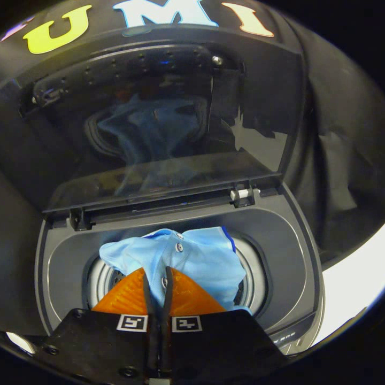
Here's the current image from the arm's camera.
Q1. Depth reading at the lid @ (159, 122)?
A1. 14.5 cm

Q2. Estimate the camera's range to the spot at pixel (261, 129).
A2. 16.0 cm

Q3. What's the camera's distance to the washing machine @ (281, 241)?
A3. 19.4 cm

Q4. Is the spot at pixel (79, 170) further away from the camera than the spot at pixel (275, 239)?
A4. no

